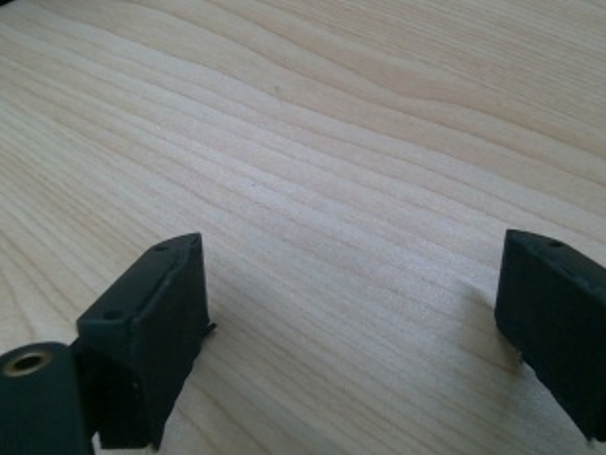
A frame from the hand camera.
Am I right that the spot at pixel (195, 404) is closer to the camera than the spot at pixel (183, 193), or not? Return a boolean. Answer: True
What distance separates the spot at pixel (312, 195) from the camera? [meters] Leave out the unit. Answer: 0.123
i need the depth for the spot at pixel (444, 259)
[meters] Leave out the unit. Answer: 0.112
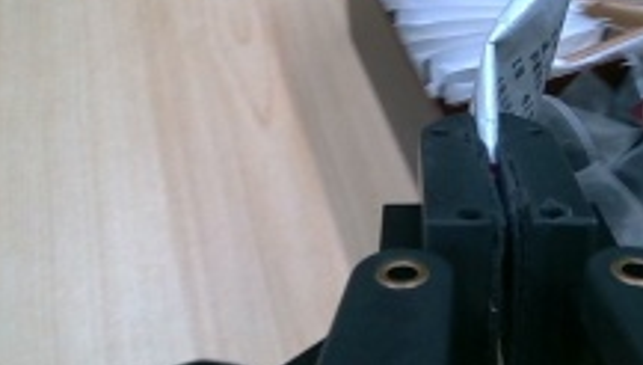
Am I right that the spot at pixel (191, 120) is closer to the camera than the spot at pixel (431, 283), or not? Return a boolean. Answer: False
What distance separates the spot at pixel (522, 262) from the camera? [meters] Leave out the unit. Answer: 0.077
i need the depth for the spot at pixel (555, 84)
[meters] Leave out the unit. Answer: 0.201
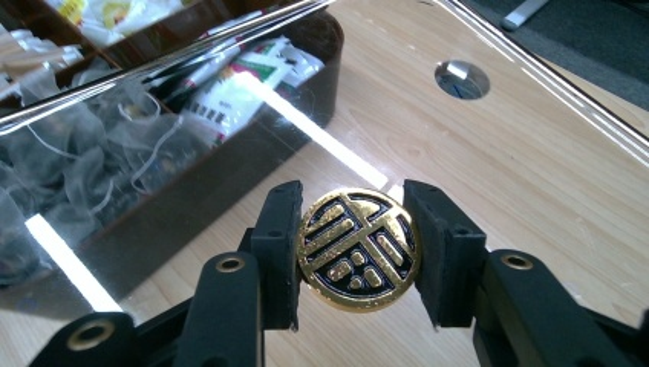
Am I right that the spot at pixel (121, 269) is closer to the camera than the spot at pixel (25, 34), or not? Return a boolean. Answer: True
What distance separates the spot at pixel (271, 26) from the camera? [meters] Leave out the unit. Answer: 0.252
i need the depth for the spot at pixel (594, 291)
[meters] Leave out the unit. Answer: 0.211
